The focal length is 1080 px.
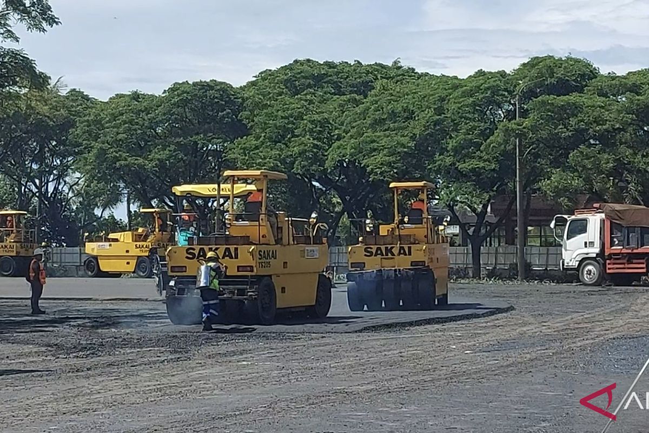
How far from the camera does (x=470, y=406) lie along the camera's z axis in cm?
1086

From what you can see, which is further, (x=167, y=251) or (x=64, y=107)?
(x=64, y=107)

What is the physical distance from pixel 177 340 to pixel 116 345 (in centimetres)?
103

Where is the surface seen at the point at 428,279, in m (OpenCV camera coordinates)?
(2.43, 1.46, 25.25)

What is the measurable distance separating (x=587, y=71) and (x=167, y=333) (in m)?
28.9

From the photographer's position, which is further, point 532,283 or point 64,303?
point 532,283

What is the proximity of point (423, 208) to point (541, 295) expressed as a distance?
743 centimetres

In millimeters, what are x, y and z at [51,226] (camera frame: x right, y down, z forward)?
(-16079, 588, 63344)

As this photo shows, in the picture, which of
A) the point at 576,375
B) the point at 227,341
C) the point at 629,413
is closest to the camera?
the point at 629,413

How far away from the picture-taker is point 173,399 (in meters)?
11.5

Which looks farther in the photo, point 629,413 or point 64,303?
point 64,303

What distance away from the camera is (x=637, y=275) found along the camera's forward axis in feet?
127

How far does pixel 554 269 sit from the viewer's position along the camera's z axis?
45719 mm

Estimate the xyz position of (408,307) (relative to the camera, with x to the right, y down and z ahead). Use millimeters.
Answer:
(1973, 2140, 25438)

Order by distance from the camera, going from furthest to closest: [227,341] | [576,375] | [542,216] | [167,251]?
[542,216], [167,251], [227,341], [576,375]

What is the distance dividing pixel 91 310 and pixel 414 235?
315 inches

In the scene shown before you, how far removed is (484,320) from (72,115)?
40063 millimetres

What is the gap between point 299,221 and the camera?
22375 millimetres

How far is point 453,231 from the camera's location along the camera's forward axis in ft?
187

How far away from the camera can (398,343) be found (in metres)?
17.2

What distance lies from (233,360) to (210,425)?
5.37 m

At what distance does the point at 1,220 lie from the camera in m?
49.4

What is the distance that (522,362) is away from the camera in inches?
572
